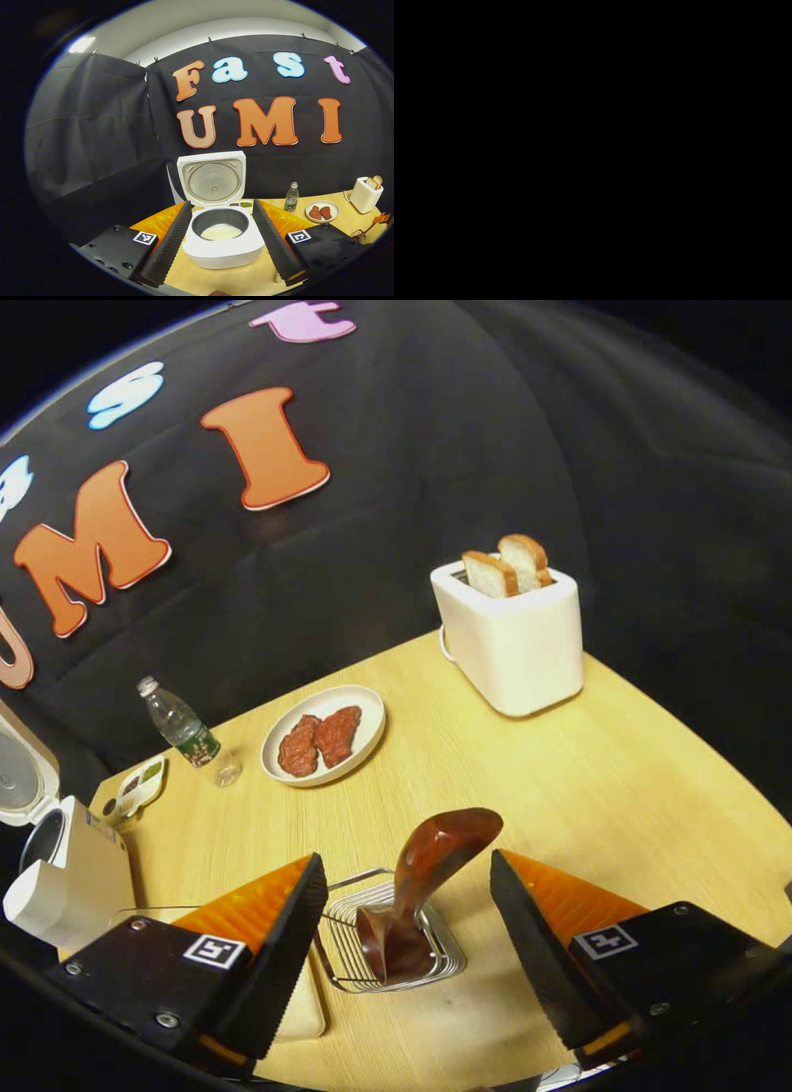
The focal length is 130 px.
<question>How far off is the rice cooker @ (223, 242) from whoever took this picture?
a: 0.144 metres
b: 0.469 metres
c: 0.260 metres</question>
<answer>c</answer>
<question>Say the depth of the spot at (175, 163).
a: 0.571 metres
b: 1.117 metres</question>
<answer>b</answer>
<question>Between the spot at (199, 189) and the spot at (158, 130), how much farther out is the latter?
a: 0.612 metres
b: 1.230 metres
c: 2.471 metres</question>
<answer>a</answer>
<question>need distance the rice cooker @ (223, 242) to the spot at (219, 211)
a: 0.118 metres
b: 0.216 metres</question>
<answer>b</answer>
<question>What distance separates the spot at (187, 127) from the camera?
a: 0.956 metres
b: 1.381 metres</question>
<answer>a</answer>
<question>How much more depth does the spot at (253, 169) have than the spot at (219, 211)?
a: 0.238 metres
b: 0.340 metres
c: 0.485 metres
d: 0.693 metres</question>
<answer>a</answer>
